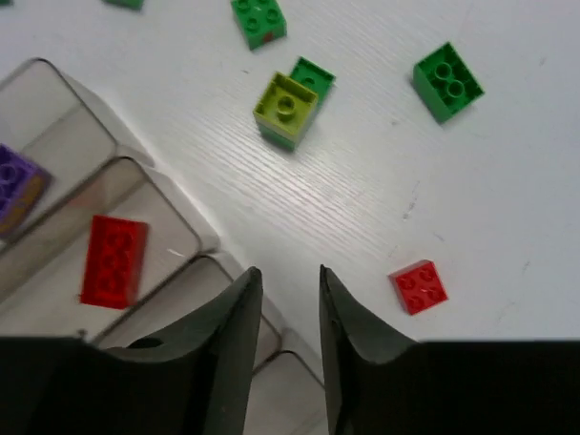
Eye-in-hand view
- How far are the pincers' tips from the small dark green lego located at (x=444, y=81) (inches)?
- I'd put it at 8.3 in.
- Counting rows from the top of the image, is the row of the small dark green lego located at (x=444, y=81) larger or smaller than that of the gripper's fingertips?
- The row number is smaller for the small dark green lego located at (x=444, y=81).
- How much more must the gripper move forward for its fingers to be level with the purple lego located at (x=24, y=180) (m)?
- 0.114 m forward.
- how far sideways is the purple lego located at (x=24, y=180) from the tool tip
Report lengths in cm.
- Approximately 19.6 cm to the left.
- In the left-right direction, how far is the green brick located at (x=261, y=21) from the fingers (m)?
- Roughly 0.028 m to the left.
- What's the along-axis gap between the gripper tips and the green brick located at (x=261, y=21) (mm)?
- 215 mm in the pointing direction.
